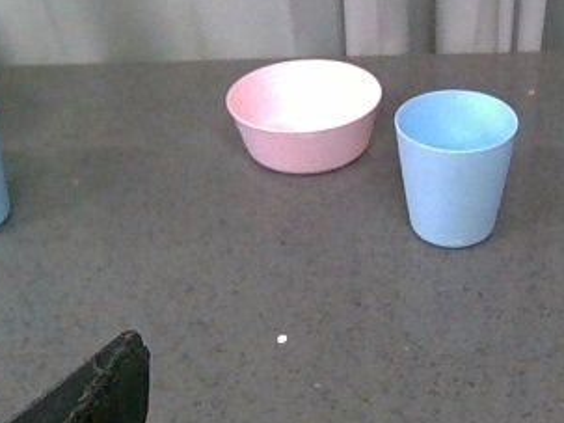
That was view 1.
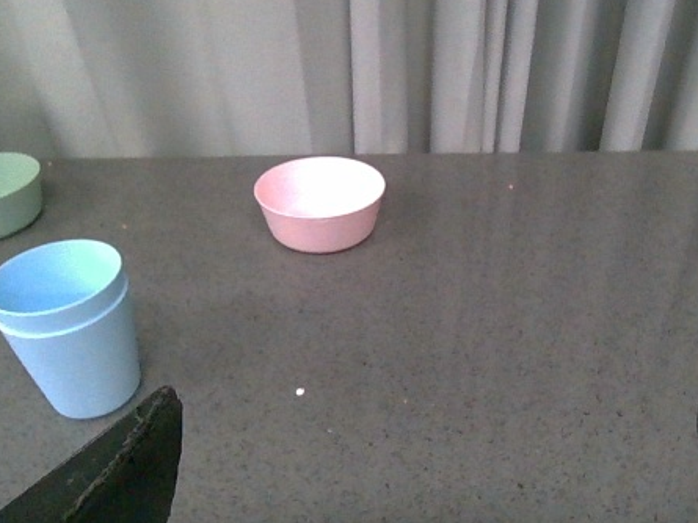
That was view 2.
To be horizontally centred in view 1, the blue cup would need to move left.
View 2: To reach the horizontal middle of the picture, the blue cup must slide right.
